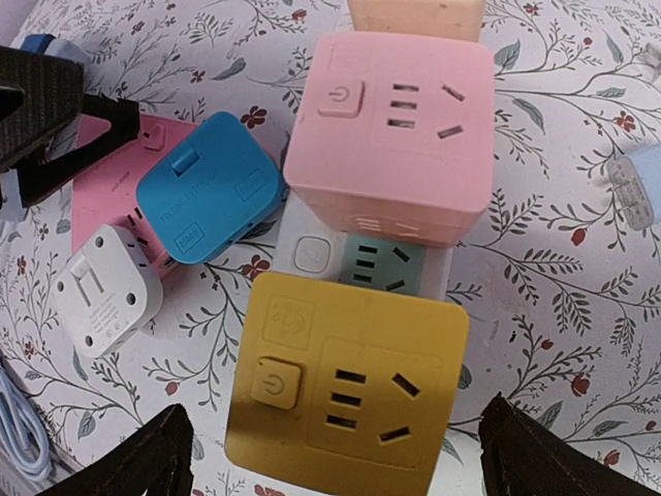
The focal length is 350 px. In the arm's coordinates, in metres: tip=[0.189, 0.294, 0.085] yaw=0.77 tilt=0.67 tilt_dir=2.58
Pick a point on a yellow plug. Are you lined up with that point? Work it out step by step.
Yellow plug: pixel (347, 369)
Going straight down, the gripper lands at: (337, 426)
Gap right in the picture ~ 0.005 m
Gap up in the picture ~ 0.019 m
Picture right, in the arm's axes = (cos(yaw), sin(yaw)) = (cos(0.77), sin(0.77)) = (0.718, 0.696)
Picture up, in the arm's axes = (-sin(yaw), cos(yaw)) = (-0.696, 0.718)
Move = gap right * picture right + gap up * picture up = 0.005 * (0.718, 0.696) + 0.019 * (-0.696, 0.718) = (-0.010, 0.017) m
Goal = tip + move = (0.189, 0.294) + (-0.010, 0.017) = (0.179, 0.311) m
Distance to move = sqrt((-0.010)**2 + 0.017**2) = 0.01972 m
Lined up (within 0.02 m)? 0.01972 < 0.02, so yes
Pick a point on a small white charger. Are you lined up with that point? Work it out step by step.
Small white charger: pixel (108, 289)
Going straight down, the gripper lands at: (337, 426)
Gap right in the picture ~ -0.122 m
Gap up in the picture ~ 0.045 m
Picture right, in the arm's axes = (cos(yaw), sin(yaw)) = (cos(0.77), sin(0.77)) = (0.718, 0.696)
Picture up, in the arm's axes = (-sin(yaw), cos(yaw)) = (-0.696, 0.718)
Move = gap right * picture right + gap up * picture up = -0.122 * (0.718, 0.696) + 0.045 * (-0.696, 0.718) = (-0.119, -0.053) m
Goal = tip + move = (0.189, 0.294) + (-0.119, -0.053) = (0.070, 0.241) m
Distance to move = sqrt((-0.119)**2 + (-0.053)**2) = 0.130 m
Lined up (within 0.02 m)? 0.130 >= 0.02, so no
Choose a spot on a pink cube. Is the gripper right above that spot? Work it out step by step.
Pink cube: pixel (390, 154)
Going straight down, the gripper lands at: (337, 426)
Gap right in the picture ~ 0.019 m
Gap up in the picture ~ 0.075 m
Picture right, in the arm's axes = (cos(yaw), sin(yaw)) = (cos(0.77), sin(0.77)) = (0.718, 0.696)
Picture up, in the arm's axes = (-sin(yaw), cos(yaw)) = (-0.696, 0.718)
Move = gap right * picture right + gap up * picture up = 0.019 * (0.718, 0.696) + 0.075 * (-0.696, 0.718) = (-0.039, 0.067) m
Goal = tip + move = (0.189, 0.294) + (-0.039, 0.067) = (0.150, 0.361) m
Distance to move = sqrt((-0.039)**2 + 0.067**2) = 0.078 m
Lined up (within 0.02 m)? 0.078 >= 0.02, so no
